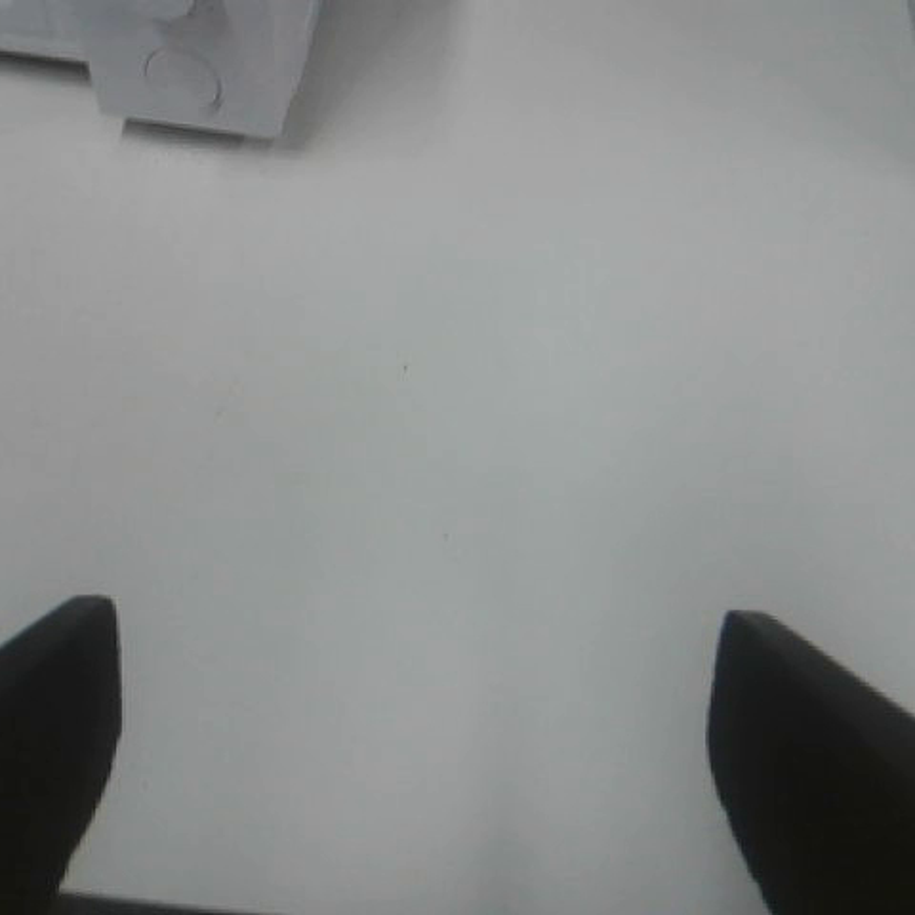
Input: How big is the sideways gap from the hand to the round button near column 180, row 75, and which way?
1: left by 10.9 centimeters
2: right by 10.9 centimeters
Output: 1
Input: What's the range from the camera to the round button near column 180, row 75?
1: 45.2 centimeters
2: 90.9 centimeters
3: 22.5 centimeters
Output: 1
